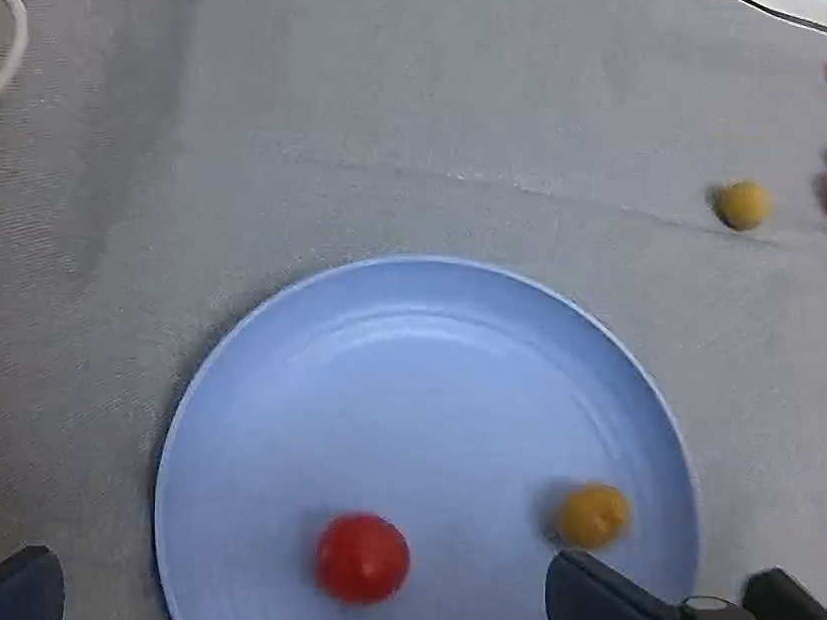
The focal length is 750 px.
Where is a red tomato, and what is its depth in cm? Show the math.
Position in the image: (361, 562)
Edge pixels: (316, 559), (409, 559)
Apparent size = 409 − 316 = 93 px
Real size ≈ 3.1 cm
Distance from the camera = focal length × real size / apparent size = 750 × 3.1 / 93 = 25.0 cm
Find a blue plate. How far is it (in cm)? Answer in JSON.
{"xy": [438, 395], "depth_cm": 28.0}
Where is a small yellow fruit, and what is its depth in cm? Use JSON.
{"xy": [743, 206], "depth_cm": 34.2}
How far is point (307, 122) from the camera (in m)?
0.338
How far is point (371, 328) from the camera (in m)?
0.283
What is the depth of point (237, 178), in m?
0.314
